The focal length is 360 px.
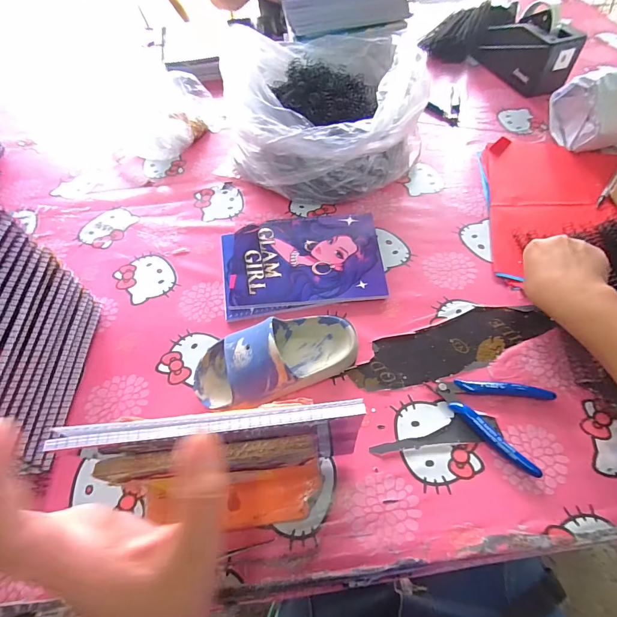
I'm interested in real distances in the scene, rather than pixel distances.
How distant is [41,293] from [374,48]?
57.4 cm

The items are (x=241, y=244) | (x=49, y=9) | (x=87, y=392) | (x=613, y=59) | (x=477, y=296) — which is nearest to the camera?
(x=87, y=392)

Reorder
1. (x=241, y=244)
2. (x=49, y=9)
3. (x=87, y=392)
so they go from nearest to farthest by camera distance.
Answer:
(x=87, y=392) < (x=241, y=244) < (x=49, y=9)

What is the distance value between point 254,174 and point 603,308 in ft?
1.517

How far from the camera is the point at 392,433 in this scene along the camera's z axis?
1.196 ft

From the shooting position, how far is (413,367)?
1.320 ft

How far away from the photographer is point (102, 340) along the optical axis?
1.457ft

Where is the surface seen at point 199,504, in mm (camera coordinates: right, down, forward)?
(-49, 87, 162)

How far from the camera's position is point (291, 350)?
0.406 metres

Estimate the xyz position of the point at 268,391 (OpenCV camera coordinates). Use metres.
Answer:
(-0.040, 0.083, 0.365)

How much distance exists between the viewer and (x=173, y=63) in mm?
769

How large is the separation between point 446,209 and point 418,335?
226mm

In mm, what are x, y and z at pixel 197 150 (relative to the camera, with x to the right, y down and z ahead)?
(-203, -288, 661)

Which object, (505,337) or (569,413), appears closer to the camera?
(569,413)

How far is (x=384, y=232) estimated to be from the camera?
1.694 ft

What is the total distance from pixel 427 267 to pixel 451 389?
17.0 cm

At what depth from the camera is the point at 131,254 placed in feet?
1.702

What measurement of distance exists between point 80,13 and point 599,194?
194.0 cm

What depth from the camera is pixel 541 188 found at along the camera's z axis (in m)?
0.529

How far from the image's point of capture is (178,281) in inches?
19.22

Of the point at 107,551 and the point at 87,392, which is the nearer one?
the point at 107,551

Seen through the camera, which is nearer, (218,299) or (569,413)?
(569,413)

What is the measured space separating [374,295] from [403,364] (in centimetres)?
9.3
